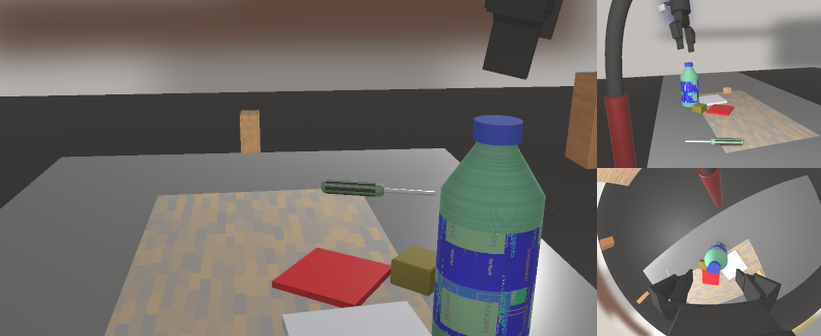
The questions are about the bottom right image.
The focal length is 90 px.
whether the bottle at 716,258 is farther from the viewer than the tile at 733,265 nope
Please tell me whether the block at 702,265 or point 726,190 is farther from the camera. point 726,190
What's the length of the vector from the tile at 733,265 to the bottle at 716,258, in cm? 15.9 cm
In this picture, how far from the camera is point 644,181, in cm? 85.2 cm
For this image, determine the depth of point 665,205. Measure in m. 0.937 m
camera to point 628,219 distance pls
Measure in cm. 109.9 cm
